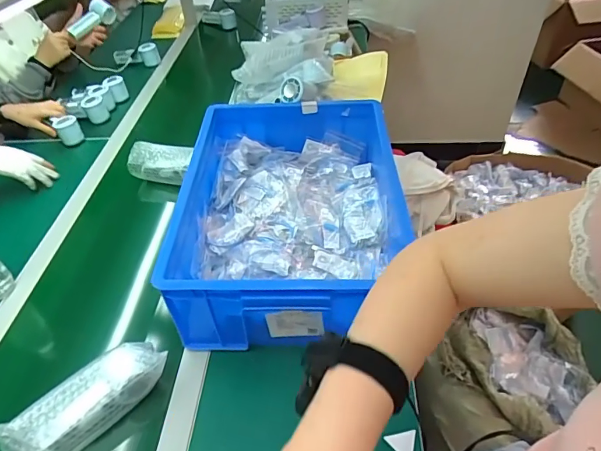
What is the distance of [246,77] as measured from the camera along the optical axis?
1.018m

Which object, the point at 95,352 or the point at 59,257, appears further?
the point at 95,352

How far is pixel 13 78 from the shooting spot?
1.207 m

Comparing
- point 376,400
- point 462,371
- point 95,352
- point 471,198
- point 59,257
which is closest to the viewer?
point 376,400

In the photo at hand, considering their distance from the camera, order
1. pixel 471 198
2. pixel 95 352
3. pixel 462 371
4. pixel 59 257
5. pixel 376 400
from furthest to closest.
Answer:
pixel 95 352 → pixel 59 257 → pixel 471 198 → pixel 462 371 → pixel 376 400

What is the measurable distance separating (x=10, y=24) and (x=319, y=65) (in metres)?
0.888

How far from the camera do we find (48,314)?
1.875 metres

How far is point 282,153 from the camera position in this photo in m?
0.897

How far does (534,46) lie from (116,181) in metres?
1.931

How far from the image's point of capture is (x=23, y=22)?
48.19 inches

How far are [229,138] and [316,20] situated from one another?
679mm

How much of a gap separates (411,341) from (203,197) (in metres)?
0.516

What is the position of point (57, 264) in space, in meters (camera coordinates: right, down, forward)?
(-0.990, 0.159, 1.751)

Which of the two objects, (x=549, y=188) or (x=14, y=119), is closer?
(x=14, y=119)

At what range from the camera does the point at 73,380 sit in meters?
0.571

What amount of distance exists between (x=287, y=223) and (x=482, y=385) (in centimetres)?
57.6

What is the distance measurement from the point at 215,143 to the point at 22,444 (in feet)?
1.877

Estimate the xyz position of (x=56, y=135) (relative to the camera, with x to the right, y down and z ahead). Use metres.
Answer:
(-0.614, -0.226, 1.076)

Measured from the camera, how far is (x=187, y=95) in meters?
1.720

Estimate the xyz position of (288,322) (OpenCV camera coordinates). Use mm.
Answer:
(-18, 139, 632)

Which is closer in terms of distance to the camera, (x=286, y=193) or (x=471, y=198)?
(x=286, y=193)

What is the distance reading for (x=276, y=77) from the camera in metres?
1.008

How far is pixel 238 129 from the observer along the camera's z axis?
2.916 ft
